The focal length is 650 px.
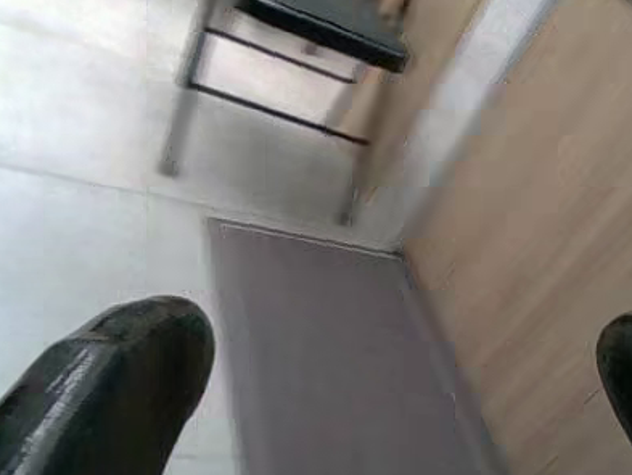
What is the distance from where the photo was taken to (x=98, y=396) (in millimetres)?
72

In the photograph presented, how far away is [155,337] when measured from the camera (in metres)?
0.085

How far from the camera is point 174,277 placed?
109.8 centimetres

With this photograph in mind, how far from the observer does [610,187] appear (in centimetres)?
98.9

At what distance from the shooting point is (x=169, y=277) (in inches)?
43.02

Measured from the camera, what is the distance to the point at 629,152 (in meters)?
0.969

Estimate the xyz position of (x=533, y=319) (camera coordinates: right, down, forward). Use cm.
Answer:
(37.2, 14.0, 109.1)

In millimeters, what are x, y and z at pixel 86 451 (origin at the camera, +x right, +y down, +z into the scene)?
(-24, 23, 69)

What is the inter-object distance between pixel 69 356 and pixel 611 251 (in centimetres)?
101.1

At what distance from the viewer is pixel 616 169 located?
0.985 metres

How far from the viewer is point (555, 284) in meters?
1.058
